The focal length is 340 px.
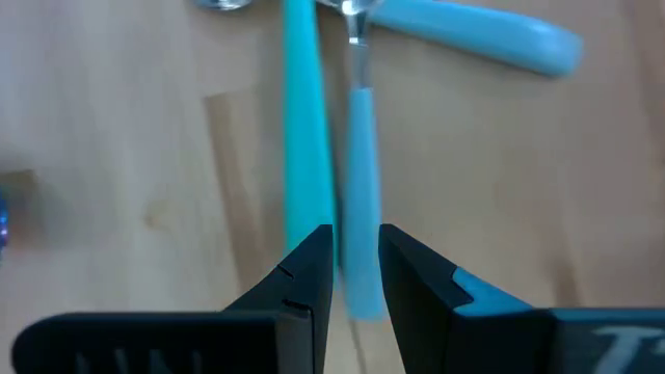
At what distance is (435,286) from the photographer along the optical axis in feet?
0.221

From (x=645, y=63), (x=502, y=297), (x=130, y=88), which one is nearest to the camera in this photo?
(x=502, y=297)

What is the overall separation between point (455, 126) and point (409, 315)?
0.080 metres

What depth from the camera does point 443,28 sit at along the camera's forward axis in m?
0.126

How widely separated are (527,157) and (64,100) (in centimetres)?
19.9

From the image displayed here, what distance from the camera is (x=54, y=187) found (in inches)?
6.08

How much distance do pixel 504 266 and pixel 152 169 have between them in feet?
0.497

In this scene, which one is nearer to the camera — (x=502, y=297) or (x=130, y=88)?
(x=502, y=297)

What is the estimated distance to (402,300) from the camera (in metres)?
0.084

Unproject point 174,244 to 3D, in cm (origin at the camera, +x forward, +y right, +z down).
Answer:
(14.8, -6.9, 2.5)

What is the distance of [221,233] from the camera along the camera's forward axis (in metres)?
0.145

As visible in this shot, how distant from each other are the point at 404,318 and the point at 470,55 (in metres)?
0.101

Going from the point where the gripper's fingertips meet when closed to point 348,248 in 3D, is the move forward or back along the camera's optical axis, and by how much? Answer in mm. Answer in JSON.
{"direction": "forward", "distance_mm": 24}

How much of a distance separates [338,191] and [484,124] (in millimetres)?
62

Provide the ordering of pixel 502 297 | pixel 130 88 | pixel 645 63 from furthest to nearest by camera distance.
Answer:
pixel 130 88 → pixel 645 63 → pixel 502 297

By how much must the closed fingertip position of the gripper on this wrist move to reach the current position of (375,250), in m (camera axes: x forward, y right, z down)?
(0.023, 0.006, 0.006)

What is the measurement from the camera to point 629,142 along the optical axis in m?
0.123

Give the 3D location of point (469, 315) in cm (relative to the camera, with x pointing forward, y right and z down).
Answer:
(5.7, 2.3, 2.2)

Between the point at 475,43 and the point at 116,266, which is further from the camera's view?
the point at 116,266

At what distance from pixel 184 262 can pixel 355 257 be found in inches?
2.97

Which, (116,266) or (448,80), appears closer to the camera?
(448,80)

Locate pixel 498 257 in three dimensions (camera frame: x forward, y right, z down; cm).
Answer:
(13.1, 6.4, 2.7)

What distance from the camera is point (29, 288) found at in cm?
15.8

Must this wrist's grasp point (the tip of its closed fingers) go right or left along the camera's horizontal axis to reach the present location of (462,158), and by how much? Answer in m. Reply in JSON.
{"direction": "right", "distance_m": 0.040}

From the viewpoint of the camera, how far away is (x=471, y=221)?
0.431 ft

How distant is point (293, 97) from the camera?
0.128 meters

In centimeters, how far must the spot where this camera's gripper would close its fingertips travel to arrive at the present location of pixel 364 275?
2.9
